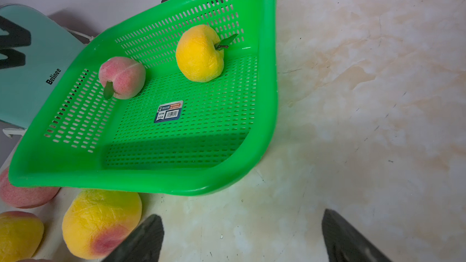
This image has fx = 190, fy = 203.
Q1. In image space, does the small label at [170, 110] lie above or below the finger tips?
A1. Above

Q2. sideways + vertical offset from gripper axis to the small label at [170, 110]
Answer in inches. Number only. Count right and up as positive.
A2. -5.0, -1.7

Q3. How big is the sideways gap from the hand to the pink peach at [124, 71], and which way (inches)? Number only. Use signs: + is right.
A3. -8.6

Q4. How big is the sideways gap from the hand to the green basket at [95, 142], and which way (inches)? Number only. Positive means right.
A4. -10.4

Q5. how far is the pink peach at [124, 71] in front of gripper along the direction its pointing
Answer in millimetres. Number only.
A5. 274

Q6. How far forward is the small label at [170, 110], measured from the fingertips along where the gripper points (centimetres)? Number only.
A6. 22.8

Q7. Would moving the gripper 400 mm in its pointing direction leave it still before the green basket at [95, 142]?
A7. No

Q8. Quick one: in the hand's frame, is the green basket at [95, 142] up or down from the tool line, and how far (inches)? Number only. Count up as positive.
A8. -3.7

